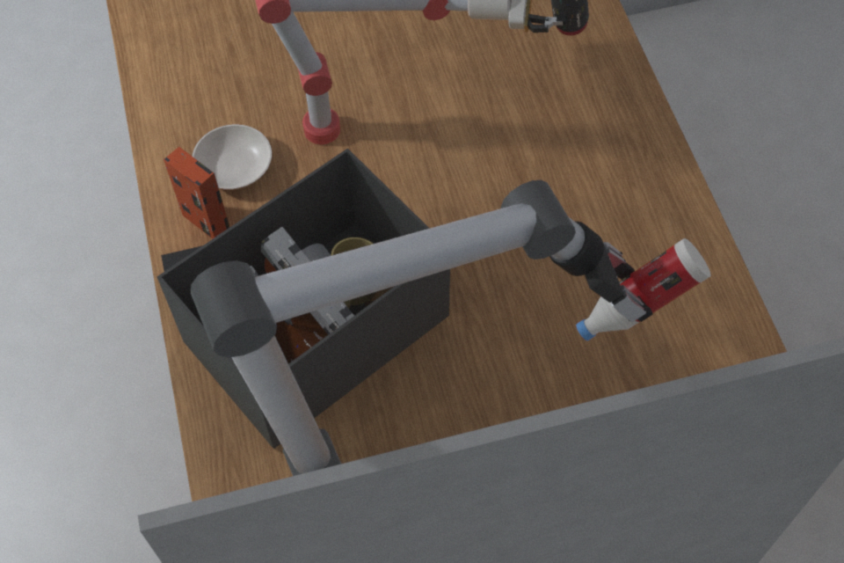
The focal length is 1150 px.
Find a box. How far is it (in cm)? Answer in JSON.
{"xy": [197, 193], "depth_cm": 196.6}
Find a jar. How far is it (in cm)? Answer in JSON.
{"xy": [572, 15], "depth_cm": 205.4}
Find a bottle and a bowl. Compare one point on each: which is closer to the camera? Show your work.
Bottle: pixel (651, 287), depth ≈ 164.0 cm
Bowl: pixel (234, 155), depth ≈ 217.9 cm
Depths: 164.0 < 217.9
Answer: bottle
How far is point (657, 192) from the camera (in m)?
2.131
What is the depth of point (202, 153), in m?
2.163
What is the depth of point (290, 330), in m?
1.866
